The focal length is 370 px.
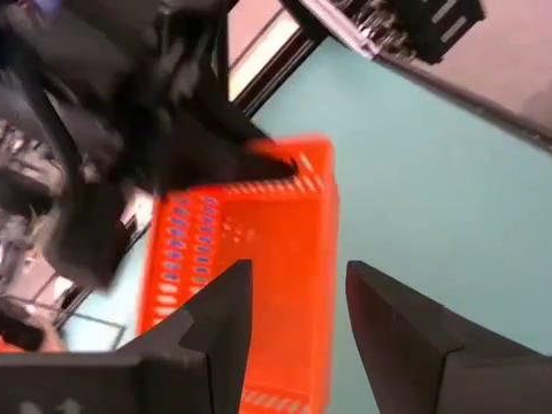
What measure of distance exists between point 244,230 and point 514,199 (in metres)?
0.219

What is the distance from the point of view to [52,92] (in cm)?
16.4

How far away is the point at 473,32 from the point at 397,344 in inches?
30.39

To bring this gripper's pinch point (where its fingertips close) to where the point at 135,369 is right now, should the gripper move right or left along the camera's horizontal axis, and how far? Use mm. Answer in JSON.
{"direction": "left", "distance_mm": 20}

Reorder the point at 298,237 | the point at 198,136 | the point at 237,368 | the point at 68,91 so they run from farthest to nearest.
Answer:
the point at 298,237 > the point at 198,136 > the point at 68,91 > the point at 237,368

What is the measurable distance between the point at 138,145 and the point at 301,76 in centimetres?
43.3

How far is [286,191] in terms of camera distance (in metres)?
0.226

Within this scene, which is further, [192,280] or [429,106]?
[429,106]

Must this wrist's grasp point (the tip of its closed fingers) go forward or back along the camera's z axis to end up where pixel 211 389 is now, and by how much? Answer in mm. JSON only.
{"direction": "back", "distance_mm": 53}

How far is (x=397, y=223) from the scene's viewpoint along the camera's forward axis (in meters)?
0.356

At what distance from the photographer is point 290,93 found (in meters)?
0.563

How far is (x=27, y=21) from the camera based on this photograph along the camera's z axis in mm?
142

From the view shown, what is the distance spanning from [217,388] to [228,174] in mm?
146

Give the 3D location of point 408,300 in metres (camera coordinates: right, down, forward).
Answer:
(0.028, 0.020, 0.078)

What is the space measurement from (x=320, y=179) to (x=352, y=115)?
0.912ft

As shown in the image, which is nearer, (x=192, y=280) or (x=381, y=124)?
(x=192, y=280)

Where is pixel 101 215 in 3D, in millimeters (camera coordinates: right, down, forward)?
(-81, 4, 172)

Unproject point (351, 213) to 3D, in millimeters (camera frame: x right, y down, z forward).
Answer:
(79, 7, 395)

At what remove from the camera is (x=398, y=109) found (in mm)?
417

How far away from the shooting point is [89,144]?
17.2 cm

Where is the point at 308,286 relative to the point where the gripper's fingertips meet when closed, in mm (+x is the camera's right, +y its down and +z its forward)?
(12, 28, 114)

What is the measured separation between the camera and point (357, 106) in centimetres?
46.1

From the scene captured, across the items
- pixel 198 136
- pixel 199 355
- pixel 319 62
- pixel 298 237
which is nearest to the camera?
pixel 199 355

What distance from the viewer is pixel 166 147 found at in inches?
7.16

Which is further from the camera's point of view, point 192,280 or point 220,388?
point 192,280

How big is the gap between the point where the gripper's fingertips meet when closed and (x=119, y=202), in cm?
11.0

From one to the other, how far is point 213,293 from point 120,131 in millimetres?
124
